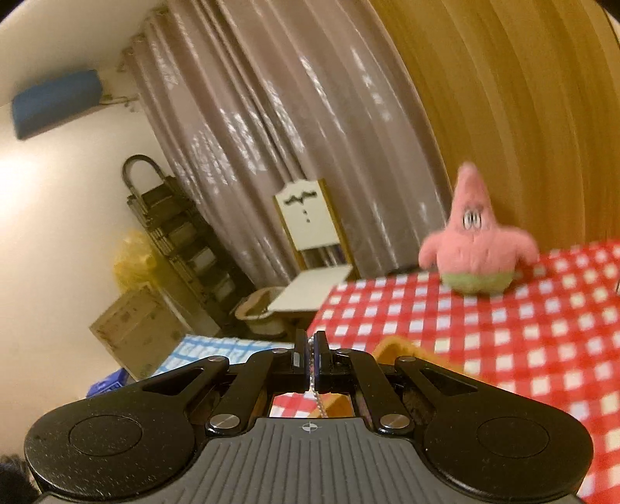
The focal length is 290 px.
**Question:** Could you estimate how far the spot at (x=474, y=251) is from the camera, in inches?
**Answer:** approx. 18.0 in

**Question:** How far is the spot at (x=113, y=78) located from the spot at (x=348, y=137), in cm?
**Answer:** approx. 222.6 cm

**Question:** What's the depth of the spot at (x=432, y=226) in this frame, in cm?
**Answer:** approx. 143.6 cm

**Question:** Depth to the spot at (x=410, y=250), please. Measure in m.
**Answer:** approx. 1.597 m

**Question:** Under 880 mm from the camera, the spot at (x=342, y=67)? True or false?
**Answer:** false

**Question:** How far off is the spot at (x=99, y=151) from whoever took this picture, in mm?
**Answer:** approx. 1687 mm

